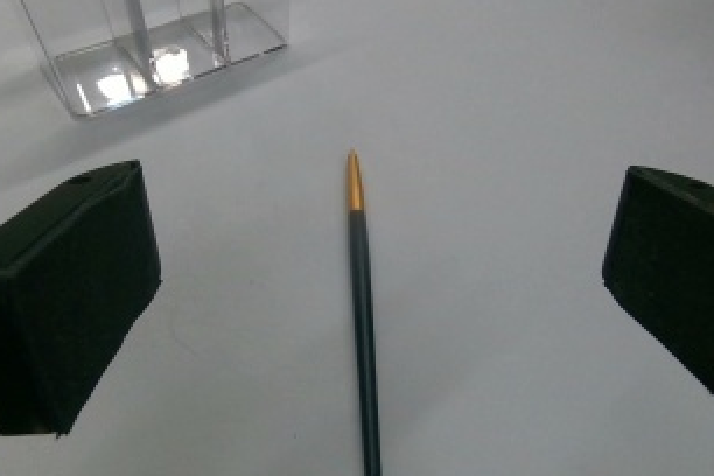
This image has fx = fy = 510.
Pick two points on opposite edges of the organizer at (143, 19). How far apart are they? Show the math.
Actual size ≈ 12.7 cm
Opposite edges: (33, 35), (285, 35)
Size in pixels = 285 − 33 = 252 px
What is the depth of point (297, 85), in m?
0.279
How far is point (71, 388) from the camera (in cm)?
7.1
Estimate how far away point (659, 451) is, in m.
0.175
